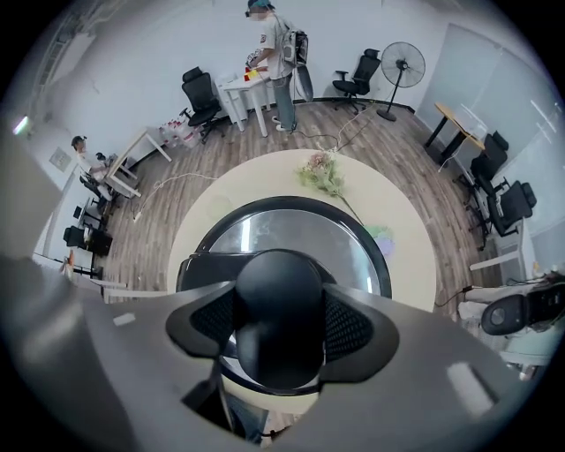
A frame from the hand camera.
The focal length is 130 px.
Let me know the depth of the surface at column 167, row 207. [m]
Roughly 1.664 meters.
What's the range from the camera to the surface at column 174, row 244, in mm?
It's 487 millimeters away.
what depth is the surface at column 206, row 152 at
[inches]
That's 78.4 inches.
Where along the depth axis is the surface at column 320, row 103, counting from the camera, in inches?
It's about 83.2 inches away.
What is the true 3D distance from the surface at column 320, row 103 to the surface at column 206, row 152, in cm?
approx 240.2 centimeters
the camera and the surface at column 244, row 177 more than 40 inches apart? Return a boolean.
False
